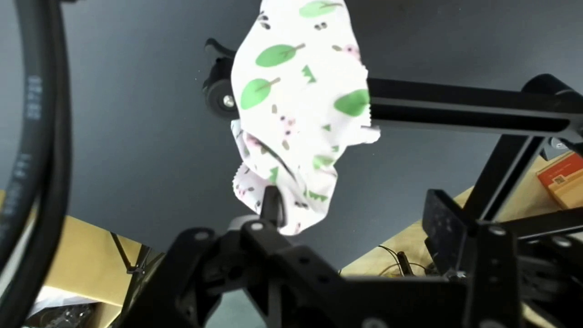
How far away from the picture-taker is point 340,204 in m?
0.586

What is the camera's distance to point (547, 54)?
44.3cm

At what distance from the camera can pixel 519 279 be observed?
0.089 metres

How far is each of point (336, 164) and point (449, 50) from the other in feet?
0.716

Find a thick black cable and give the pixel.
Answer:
(40, 137)

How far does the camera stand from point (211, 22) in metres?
0.369

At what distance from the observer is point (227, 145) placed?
47.8 centimetres

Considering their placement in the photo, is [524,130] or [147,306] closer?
[147,306]

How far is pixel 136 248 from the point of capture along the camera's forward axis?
131.0cm

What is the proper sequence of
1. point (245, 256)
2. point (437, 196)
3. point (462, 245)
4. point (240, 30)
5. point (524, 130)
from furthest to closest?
point (240, 30), point (524, 130), point (437, 196), point (462, 245), point (245, 256)

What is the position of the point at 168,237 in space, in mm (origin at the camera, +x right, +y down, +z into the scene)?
(-220, 127, 592)

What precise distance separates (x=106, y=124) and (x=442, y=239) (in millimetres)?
427

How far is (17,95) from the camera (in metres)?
0.397

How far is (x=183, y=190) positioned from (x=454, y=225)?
44.7 cm

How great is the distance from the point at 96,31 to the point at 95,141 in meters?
0.154

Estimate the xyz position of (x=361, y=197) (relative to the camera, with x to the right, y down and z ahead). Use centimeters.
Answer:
(11.8, 5.6, 58.0)

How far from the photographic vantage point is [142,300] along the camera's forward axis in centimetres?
8.4

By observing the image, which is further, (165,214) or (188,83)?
(165,214)
